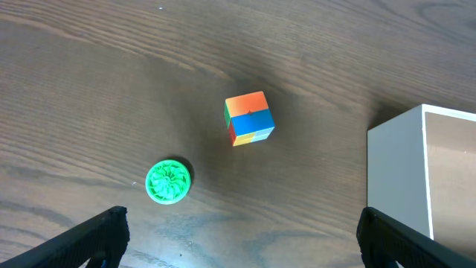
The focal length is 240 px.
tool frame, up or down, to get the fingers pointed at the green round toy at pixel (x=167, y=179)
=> down
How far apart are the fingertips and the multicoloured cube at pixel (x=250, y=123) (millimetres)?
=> 198 millimeters
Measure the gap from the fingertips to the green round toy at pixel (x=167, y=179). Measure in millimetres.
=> 206 millimeters
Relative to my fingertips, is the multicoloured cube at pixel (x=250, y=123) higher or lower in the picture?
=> higher
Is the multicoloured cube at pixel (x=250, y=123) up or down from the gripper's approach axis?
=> down
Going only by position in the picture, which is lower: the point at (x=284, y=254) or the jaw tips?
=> the point at (x=284, y=254)
